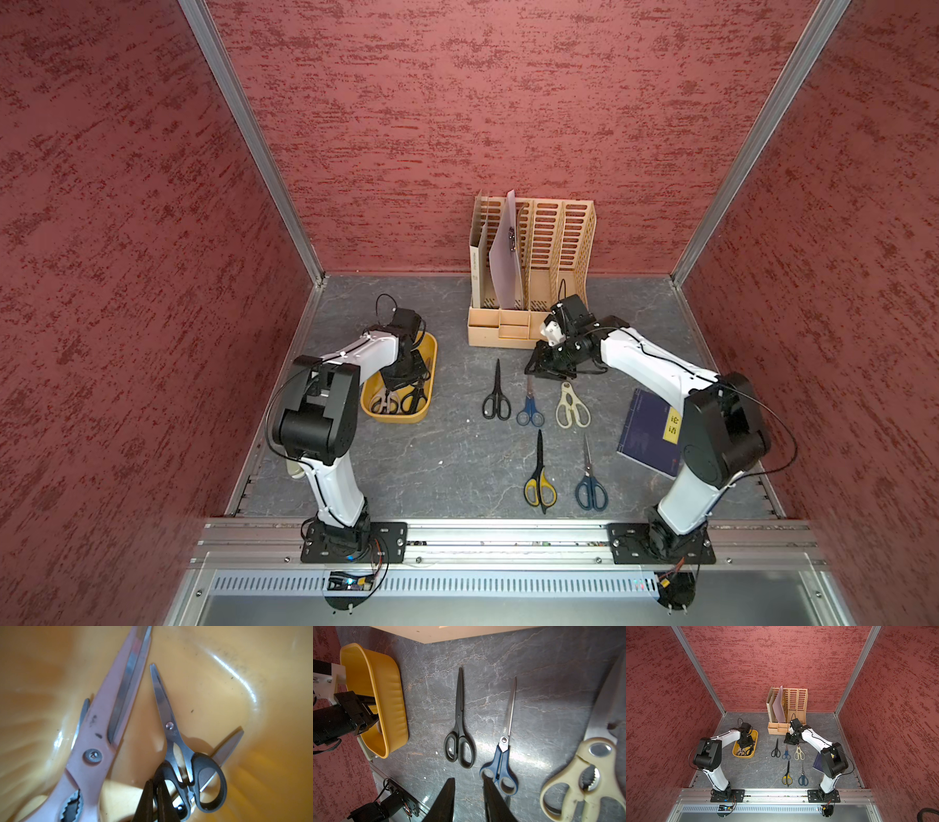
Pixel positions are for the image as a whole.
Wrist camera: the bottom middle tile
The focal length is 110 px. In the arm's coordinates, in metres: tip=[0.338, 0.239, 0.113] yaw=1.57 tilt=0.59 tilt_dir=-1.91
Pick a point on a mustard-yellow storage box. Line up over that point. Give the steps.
Mustard-yellow storage box: pixel (389, 702)
Where the gripper would land: (500, 742)
Gap right in the image: about -0.241 m
Gap up in the image: about 0.046 m
Image right, in the arm's axes = (cos(yaw), sin(yaw)) = (cos(1.57), sin(1.57)) = (0.001, 1.000)
Image up, in the arm's axes = (-sin(yaw), cos(yaw)) = (-1.000, 0.001)
Move = gap right * image right + gap up * image up = -0.241 * (0.001, 1.000) + 0.046 * (-1.000, 0.001) = (-0.046, -0.241) m
New position = tip + move = (0.338, 0.239) + (-0.046, -0.241) = (0.292, -0.002) m
Distance to move = sqrt((-0.046)^2 + (-0.241)^2) = 0.245 m
Lined up to begin with (within 0.02 m)? 0.245 >= 0.02, so no
